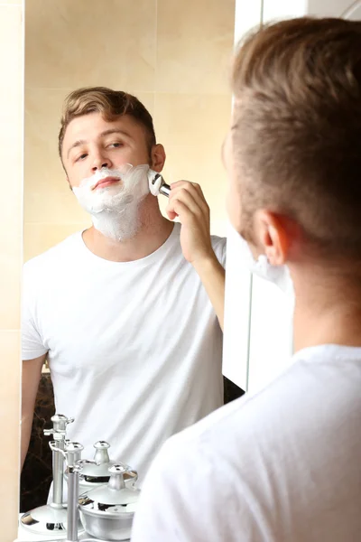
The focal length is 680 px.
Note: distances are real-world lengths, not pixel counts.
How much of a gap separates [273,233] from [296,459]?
0.18 meters

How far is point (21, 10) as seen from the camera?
4.22ft

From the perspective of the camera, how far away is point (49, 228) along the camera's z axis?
1279 mm

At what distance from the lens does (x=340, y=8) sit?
82 centimetres

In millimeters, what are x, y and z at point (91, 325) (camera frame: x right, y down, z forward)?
(-165, 102, 1270)

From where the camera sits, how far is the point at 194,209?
123 centimetres

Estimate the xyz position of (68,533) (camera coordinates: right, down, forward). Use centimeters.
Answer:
(-21, 49, 127)

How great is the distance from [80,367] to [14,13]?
0.68m

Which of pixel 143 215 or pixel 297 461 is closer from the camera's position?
pixel 297 461

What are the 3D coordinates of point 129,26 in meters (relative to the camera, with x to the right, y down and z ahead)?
(-0.09, -0.44, 1.23)

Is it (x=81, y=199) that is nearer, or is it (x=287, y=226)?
(x=287, y=226)

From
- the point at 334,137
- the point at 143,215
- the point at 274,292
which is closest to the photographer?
the point at 334,137

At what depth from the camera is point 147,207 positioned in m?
1.22

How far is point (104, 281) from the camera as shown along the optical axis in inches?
49.4

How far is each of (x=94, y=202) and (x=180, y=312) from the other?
254 mm

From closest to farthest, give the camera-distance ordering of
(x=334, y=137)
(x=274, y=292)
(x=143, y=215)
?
(x=334, y=137) → (x=274, y=292) → (x=143, y=215)

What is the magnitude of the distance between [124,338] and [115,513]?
315 mm

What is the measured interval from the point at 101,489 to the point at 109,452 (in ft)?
0.23

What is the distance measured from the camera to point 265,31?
1.82ft

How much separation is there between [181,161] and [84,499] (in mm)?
644

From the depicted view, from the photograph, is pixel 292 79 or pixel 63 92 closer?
pixel 292 79

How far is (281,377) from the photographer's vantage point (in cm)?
54

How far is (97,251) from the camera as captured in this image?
1.26 metres
